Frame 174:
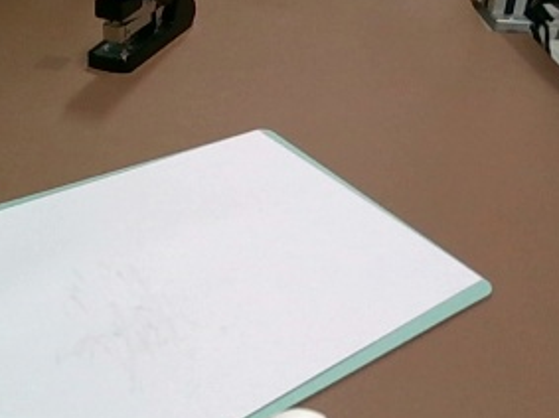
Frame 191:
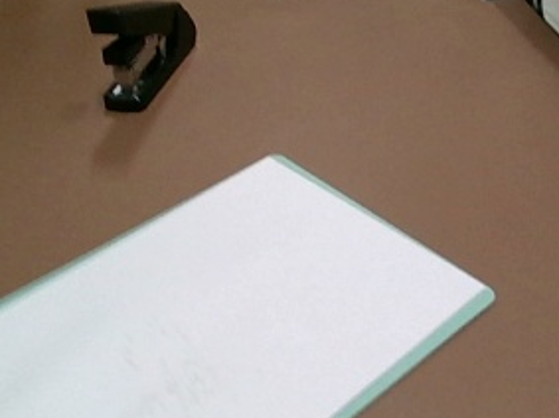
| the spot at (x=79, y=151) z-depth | 64 centimeters |
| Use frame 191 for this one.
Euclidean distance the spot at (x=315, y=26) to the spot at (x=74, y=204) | 33 centimeters |
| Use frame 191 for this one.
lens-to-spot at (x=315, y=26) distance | 78 centimeters |
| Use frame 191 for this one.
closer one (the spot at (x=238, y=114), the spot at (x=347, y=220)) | The spot at (x=347, y=220) |
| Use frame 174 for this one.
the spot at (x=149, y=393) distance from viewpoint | 35 centimeters |
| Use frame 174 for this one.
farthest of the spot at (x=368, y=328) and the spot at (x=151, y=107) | The spot at (x=151, y=107) |
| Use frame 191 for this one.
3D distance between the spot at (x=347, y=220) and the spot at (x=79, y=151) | 24 centimeters |
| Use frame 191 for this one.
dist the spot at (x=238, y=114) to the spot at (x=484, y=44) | 25 centimeters |
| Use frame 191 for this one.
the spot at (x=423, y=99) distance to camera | 65 centimeters |
